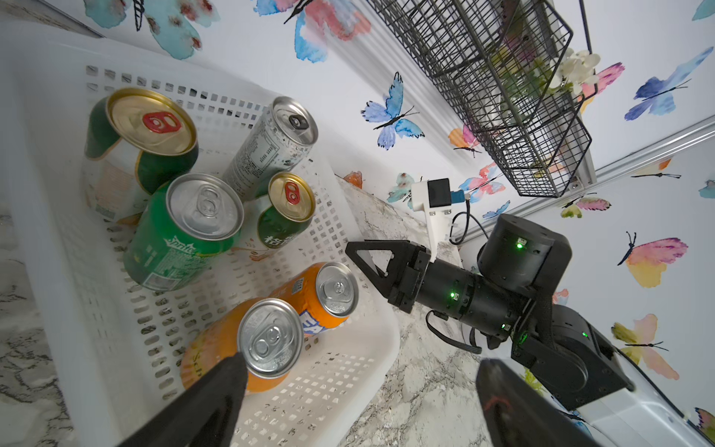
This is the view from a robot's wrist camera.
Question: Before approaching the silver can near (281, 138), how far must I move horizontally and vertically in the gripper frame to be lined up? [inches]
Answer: Left by 3.0 in, then up by 2.0 in.

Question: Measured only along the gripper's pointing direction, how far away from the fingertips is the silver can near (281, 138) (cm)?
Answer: 19.3 cm.

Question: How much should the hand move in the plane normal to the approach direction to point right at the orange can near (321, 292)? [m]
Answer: Left by 0.036 m, then down by 0.067 m.

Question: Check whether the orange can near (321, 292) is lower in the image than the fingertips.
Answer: No.

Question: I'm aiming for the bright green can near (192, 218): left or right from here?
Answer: Left.

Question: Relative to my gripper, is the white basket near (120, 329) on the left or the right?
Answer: Left.

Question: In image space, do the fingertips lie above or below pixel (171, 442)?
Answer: Above.

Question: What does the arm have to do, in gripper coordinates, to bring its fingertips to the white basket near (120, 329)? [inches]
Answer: Left by 8.1 in, then down by 3.2 in, then forward by 3.6 in.

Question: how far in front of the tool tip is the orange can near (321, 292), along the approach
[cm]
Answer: 11.9 cm.

